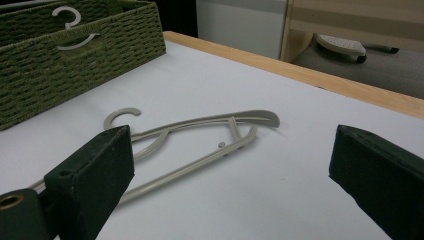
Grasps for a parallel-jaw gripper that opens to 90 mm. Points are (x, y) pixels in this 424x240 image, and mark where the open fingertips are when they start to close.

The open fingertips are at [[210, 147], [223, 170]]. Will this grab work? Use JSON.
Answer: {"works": true}

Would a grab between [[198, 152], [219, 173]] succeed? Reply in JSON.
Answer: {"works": true}

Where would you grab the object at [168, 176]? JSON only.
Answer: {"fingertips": [[194, 157], [205, 175]]}

